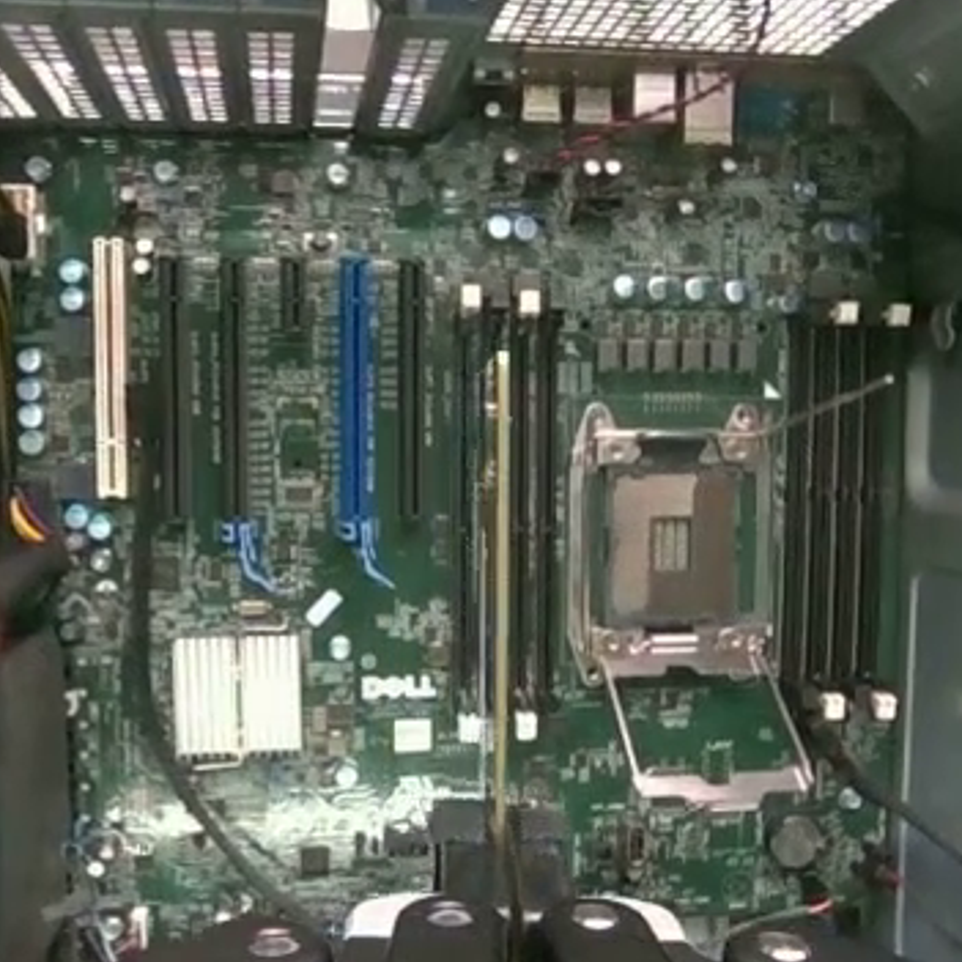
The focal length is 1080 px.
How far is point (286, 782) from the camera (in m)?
0.385
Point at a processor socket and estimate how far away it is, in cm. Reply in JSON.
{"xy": [670, 587], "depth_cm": 39.5}
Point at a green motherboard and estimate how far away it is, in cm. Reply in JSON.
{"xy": [286, 319], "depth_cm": 36.5}
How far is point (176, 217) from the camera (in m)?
0.367
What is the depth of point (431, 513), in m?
0.384
